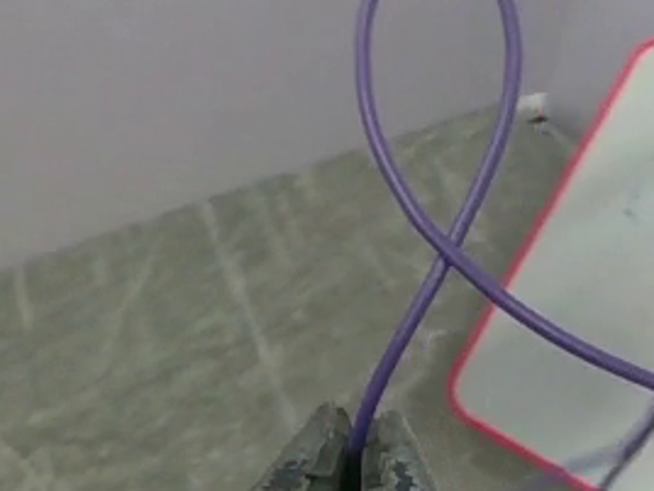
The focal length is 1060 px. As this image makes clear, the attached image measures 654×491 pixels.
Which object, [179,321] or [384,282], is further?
[384,282]

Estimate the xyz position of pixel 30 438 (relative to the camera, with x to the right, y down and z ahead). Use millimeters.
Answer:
(-181, 119, 658)

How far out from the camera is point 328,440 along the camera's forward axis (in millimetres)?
124

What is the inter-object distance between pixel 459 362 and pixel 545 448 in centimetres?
8.1

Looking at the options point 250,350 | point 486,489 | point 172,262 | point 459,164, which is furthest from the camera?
point 459,164

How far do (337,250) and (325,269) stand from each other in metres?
0.024

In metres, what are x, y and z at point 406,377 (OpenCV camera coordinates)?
(0.057, 0.093, 0.736)

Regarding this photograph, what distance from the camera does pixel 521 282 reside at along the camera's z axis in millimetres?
706

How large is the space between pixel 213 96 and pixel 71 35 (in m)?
0.131

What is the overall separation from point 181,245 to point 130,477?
0.203m

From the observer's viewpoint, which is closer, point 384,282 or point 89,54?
point 89,54

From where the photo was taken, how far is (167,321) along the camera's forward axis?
0.740 metres

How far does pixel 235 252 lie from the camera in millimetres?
796

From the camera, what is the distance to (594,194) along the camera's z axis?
704mm

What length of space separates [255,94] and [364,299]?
172 mm

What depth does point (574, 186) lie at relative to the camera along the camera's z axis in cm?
70.9

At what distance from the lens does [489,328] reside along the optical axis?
27.71 inches

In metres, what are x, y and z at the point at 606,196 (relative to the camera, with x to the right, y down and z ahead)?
(0.189, -0.033, 0.701)

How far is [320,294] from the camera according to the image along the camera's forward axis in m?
0.780

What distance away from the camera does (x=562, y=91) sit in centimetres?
100.8

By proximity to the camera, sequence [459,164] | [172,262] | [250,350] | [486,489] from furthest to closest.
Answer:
[459,164]
[172,262]
[250,350]
[486,489]

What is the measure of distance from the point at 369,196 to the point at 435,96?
126 millimetres
